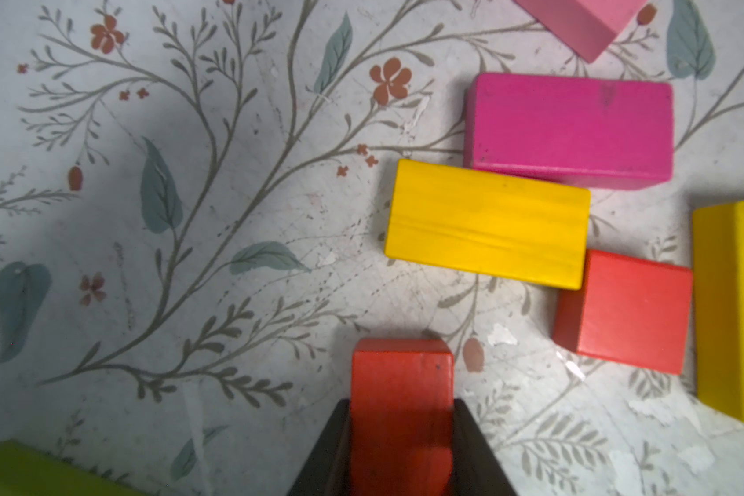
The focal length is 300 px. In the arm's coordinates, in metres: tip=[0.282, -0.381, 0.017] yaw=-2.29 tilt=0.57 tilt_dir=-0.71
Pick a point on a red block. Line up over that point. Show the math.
Red block: at (400, 372)
Where the gripper would land: (397, 413)
Offset right in the image ≈ 0.002 m
Offset up in the image ≈ 0.016 m
Image right, in the arm's axes = (cos(yaw), sin(yaw)) = (cos(-2.29), sin(-2.29)) = (-0.659, -0.752)
Image up, in the arm's axes = (-sin(yaw), cos(yaw)) = (0.752, -0.659)
Move = offset right × image right + offset up × image up = 0.002 × (-0.659, -0.752) + 0.016 × (0.752, -0.659) = (0.011, -0.012) m
New position = tip + move = (0.282, -0.381) + (0.011, -0.012) = (0.293, -0.393) m
Distance to move = √(0.011² + (-0.012)²) = 0.016 m
Lined up already (within 0.02 m)? 0.016 < 0.02, so yes
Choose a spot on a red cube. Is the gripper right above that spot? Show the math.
Red cube: at (625, 311)
Where the gripper would land: (397, 413)
Offset right in the image ≈ 0.066 m
Offset up in the image ≈ 0.031 m
Image right, in the arm's axes = (cos(yaw), sin(yaw)) = (cos(-2.29), sin(-2.29)) = (-0.659, -0.752)
Image up, in the arm's axes = (-sin(yaw), cos(yaw)) = (0.752, -0.659)
Move = offset right × image right + offset up × image up = 0.066 × (-0.659, -0.752) + 0.031 × (0.752, -0.659) = (-0.020, -0.070) m
New position = tip + move = (0.282, -0.381) + (-0.020, -0.070) = (0.262, -0.451) m
Distance to move = √((-0.020)² + (-0.070)²) = 0.073 m
Lined up (within 0.02 m)? 0.073 ≥ 0.02, so no
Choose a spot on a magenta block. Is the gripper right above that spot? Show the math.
Magenta block: at (570, 129)
Where the gripper would land: (397, 413)
Offset right in the image ≈ 0.053 m
Offset up in the image ≈ 0.082 m
Image right, in the arm's axes = (cos(yaw), sin(yaw)) = (cos(-2.29), sin(-2.29)) = (-0.659, -0.752)
Image up, in the arm's axes = (-sin(yaw), cos(yaw)) = (0.752, -0.659)
Move = offset right × image right + offset up × image up = 0.053 × (-0.659, -0.752) + 0.082 × (0.752, -0.659) = (0.027, -0.094) m
New position = tip + move = (0.282, -0.381) + (0.027, -0.094) = (0.309, -0.475) m
Distance to move = √(0.027² + (-0.094)²) = 0.098 m
Lined up (within 0.02 m)? 0.098 ≥ 0.02, so no
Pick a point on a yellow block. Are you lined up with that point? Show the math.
Yellow block: at (487, 222)
Where the gripper would land: (397, 413)
Offset right in the image ≈ 0.027 m
Offset up in the image ≈ 0.056 m
Image right, in the arm's axes = (cos(yaw), sin(yaw)) = (cos(-2.29), sin(-2.29)) = (-0.659, -0.752)
Image up, in the arm's axes = (-sin(yaw), cos(yaw)) = (0.752, -0.659)
Move = offset right × image right + offset up × image up = 0.027 × (-0.659, -0.752) + 0.056 × (0.752, -0.659) = (0.024, -0.057) m
New position = tip + move = (0.282, -0.381) + (0.024, -0.057) = (0.306, -0.438) m
Distance to move = √(0.024² + (-0.057)²) = 0.062 m
Lined up (within 0.02 m)? 0.062 ≥ 0.02, so no
